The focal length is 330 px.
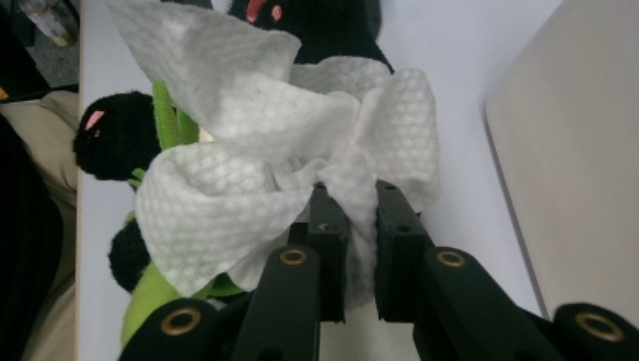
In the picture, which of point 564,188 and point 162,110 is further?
point 564,188

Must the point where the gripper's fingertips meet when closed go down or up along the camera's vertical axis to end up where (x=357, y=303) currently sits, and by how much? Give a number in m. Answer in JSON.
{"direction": "down", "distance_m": 0.027}

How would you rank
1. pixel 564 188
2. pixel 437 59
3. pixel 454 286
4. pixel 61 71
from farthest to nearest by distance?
pixel 61 71 → pixel 437 59 → pixel 564 188 → pixel 454 286

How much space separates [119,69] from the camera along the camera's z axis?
0.259m

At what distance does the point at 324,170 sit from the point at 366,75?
2.49 inches

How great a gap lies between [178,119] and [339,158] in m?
0.059

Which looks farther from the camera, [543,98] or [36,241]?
[36,241]

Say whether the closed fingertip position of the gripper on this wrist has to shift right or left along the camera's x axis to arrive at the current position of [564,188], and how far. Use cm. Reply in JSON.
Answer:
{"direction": "right", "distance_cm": 12.9}

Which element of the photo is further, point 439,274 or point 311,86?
point 311,86

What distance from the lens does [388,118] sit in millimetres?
118

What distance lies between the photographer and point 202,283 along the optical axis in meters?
0.096

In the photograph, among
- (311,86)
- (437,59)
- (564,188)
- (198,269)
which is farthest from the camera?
(437,59)

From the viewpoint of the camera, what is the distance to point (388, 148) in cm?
12.1

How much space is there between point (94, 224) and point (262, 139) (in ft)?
0.593

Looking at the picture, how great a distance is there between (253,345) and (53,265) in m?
0.351

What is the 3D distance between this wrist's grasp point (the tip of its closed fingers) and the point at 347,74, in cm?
6.4

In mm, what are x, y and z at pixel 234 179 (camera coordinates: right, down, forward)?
(-26, 0, 100)

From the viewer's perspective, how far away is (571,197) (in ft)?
0.587

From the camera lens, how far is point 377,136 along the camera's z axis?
0.396 ft

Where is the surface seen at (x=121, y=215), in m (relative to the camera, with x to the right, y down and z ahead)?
(-0.134, 0.024, 0.220)

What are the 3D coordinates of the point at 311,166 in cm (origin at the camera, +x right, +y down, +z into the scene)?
(-0.3, -0.5, 11.1)

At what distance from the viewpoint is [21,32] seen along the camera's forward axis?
1.020 meters

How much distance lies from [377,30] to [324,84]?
6.81 inches

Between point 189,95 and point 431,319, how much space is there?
8.7cm

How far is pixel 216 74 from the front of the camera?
3.93 inches

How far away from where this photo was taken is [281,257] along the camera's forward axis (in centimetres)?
7.0

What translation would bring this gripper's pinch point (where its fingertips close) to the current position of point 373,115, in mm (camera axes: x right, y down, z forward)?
(10, -29, 1)
